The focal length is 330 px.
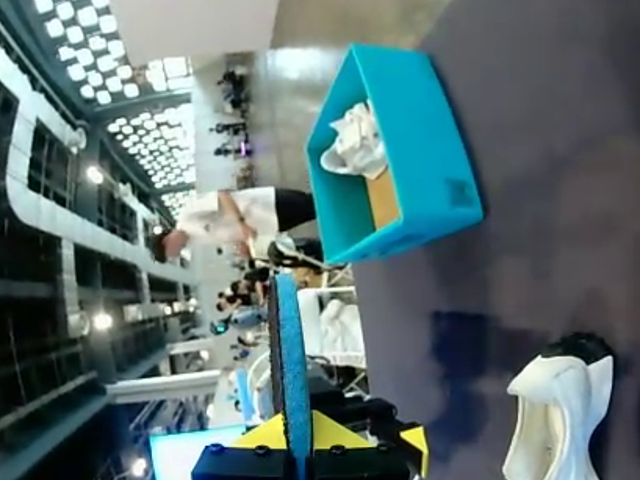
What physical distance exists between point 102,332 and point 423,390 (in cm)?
751.9

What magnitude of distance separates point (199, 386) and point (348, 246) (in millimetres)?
6633

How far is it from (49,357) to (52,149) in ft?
13.74

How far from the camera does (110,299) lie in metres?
6.43

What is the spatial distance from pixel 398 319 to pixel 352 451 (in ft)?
2.25

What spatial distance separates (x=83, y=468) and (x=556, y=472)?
724.2 cm

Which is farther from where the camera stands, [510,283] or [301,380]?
[510,283]

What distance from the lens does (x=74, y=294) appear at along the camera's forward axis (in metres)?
5.25

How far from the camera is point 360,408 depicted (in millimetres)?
263

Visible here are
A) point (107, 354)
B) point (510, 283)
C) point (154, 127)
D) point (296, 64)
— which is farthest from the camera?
point (154, 127)

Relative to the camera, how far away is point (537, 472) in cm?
23.6

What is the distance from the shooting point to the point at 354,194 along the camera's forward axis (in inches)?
31.08

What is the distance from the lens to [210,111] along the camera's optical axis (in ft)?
23.49

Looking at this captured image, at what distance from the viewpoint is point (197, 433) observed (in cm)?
160.6

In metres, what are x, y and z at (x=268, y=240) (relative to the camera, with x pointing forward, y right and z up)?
(2.696, -0.423, 0.004)

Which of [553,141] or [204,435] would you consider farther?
[204,435]

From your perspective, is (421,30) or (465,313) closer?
(465,313)

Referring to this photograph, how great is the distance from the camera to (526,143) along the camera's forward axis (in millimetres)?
338

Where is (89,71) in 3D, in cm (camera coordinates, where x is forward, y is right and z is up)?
(508.3, -471.6, 387.2)

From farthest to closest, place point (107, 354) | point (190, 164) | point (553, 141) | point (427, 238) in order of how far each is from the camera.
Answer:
point (190, 164) → point (107, 354) → point (427, 238) → point (553, 141)

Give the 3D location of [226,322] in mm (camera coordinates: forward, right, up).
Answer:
(3508, -1056, -916)

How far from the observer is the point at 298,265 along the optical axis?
8.520 feet

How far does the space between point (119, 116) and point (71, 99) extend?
137.4 centimetres
